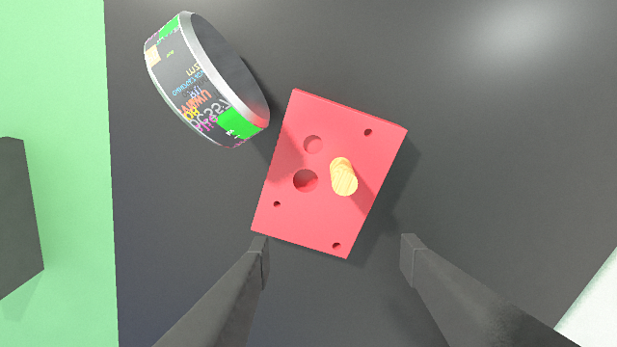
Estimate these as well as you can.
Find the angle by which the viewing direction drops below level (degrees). 70 degrees.
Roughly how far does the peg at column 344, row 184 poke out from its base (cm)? 4 cm.
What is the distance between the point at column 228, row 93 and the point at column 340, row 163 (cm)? 9 cm.
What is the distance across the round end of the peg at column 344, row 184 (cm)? 2 cm.
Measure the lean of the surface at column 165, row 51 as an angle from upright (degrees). 60 degrees.
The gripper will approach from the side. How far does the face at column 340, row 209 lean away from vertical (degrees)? 90 degrees.
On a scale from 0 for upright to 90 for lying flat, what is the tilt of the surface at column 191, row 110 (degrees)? 77 degrees.
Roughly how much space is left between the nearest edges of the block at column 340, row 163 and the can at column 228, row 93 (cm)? 1 cm.
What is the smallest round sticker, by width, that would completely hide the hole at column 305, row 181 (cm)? 2 cm.
